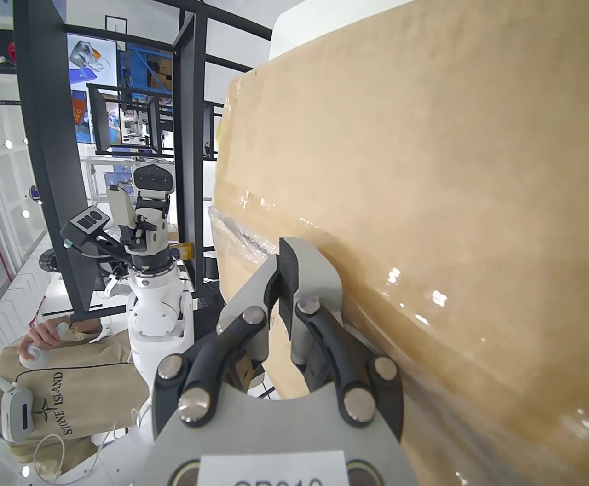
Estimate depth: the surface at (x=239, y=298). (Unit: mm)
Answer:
95 mm
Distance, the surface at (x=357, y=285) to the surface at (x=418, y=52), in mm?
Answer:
92 mm
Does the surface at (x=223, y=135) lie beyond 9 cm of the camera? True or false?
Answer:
True
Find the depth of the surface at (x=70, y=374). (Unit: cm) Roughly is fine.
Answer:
63 cm
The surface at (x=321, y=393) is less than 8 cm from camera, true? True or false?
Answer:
True
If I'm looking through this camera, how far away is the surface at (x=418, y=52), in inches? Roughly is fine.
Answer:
3 in
